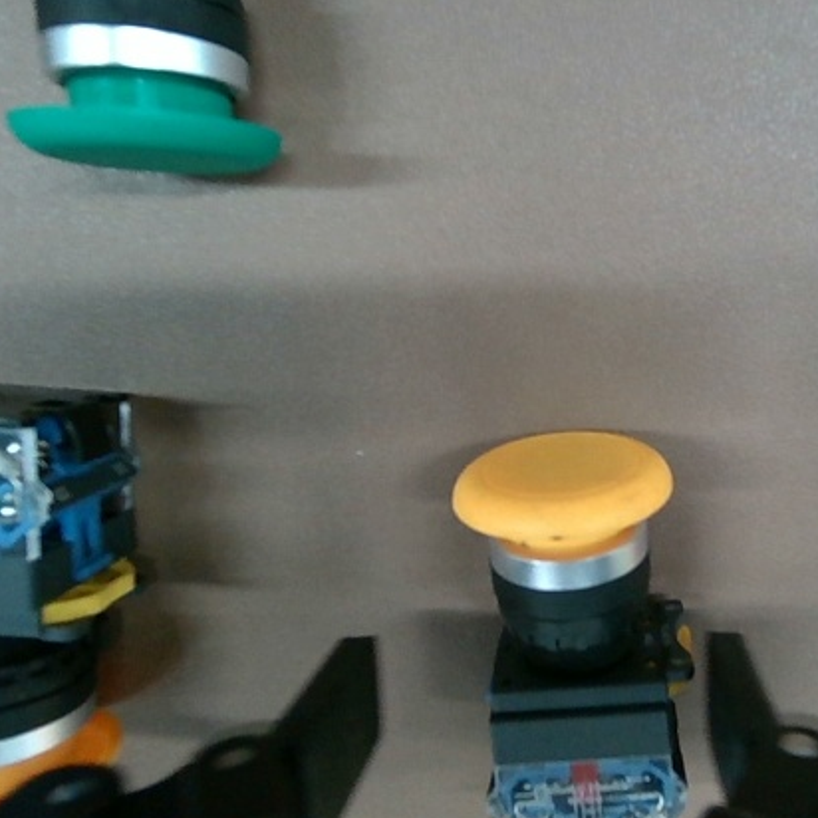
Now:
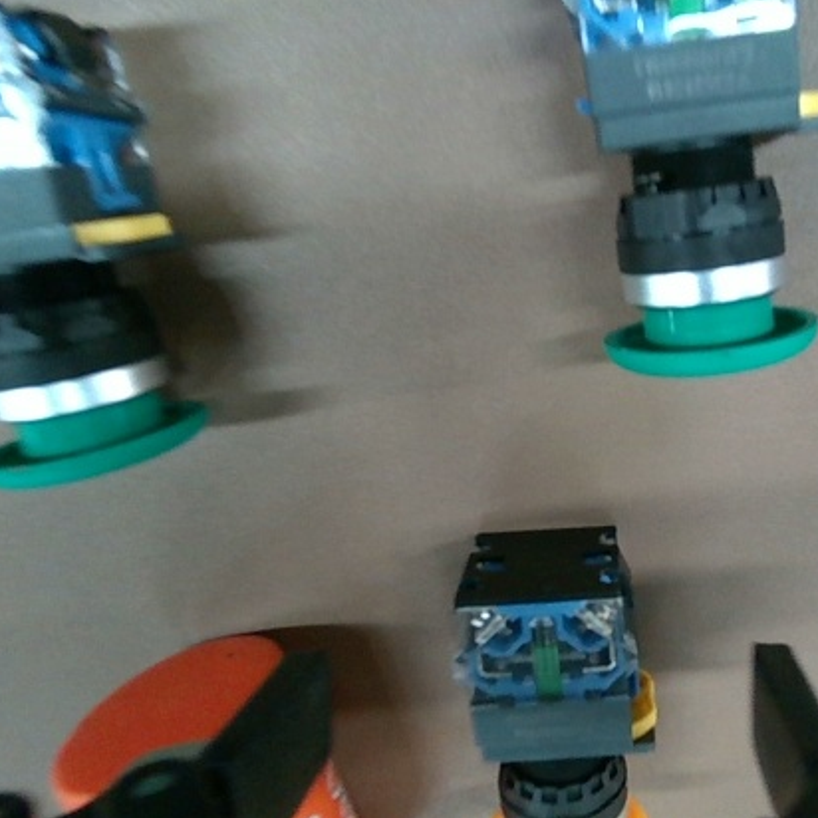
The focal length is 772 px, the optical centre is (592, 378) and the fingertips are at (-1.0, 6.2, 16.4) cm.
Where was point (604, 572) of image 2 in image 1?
[52, 416]
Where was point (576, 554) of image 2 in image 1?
[39, 400]
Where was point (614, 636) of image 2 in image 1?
[22, 480]
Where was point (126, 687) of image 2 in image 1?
out of view
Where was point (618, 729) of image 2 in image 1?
[22, 601]
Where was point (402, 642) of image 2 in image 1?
out of view
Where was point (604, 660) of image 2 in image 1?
[8, 509]
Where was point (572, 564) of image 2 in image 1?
[22, 407]
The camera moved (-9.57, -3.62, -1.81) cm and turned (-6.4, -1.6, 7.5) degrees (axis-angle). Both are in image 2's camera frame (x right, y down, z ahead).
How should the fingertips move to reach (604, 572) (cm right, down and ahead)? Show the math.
Same point in image 1: (52, 416)
Lens distortion: small
Corrected for the turn = (52, 416) rotated by (6.4, 1.6, -7.5) degrees = (89, 397)
Parallax in x = 89 - 604 = -515 px
Pixels from centre = 89 - 592 = -503 px
Depth = (focal length × move right - pixels from centre × move ahead) / parallax = (772 × (-9.57) - (-503) × (-1.81)) / (-515) = (-7388.04 - 910.43) / (-515) = -8298.47 / (-515) = 16.1 cm
Right of the camera = (x - centre x) × depth / focal length = (604 - 592) × 16.1 / 772 = 0.3 cm
Down from the camera = (y - centre y) × depth / focal length = (572 - 378) × 16.1 / 772 = 4.0 cm
From the fingertips = (right, down, depth) - fingertips = (0.3, 4.0, 16.1) - (-1.0, 6.2, 16.4) = (1.3, -2.2, -0.3) cm
Between the fingers? no
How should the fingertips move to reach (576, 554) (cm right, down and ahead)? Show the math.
Same point in image 1: (39, 400)
Lens distortion: small
Corrected for the turn = (39, 400) rotated by (6.4, 1.6, -7.5) degrees = (74, 384)
Parallax in x = 74 - 576 = -502 px
Pixels from centre = 74 - 592 = -518 px
Depth = (focal length × move right - pixels from centre × move ahead) / parallax = (772 × (-9.57) - (-518) × (-1.81)) / (-502) = (-7388.04 - 937.58) / (-502) = -8325.62 / (-502) = 16.6 cm
Right of the camera = (x - centre x) × depth / focal length = (576 - 592) × 16.6 / 772 = -0.3 cm
Down from the camera = (y - centre y) × depth / focal length = (554 - 378) × 16.6 / 772 = 3.8 cm
From the fingertips = (right, down, depth) - fingertips = (-0.3, 3.8, 16.6) - (-1.0, 6.2, 16.4) = (0.7, -2.4, 0.2) cm
Between the fingers? no
